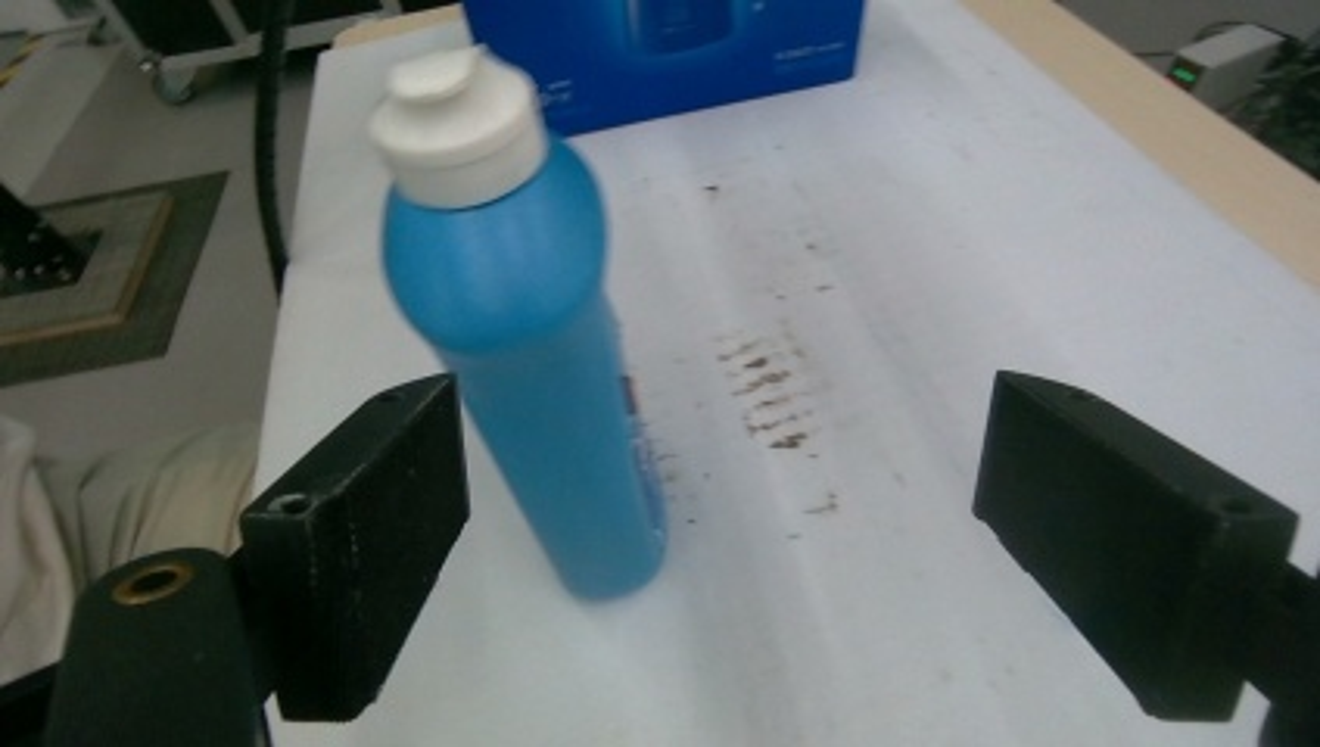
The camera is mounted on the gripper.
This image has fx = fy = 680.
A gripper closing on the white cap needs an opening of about 3 cm.
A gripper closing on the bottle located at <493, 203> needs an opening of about 4 cm.
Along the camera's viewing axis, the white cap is 12 cm out.
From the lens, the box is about 42 cm away.
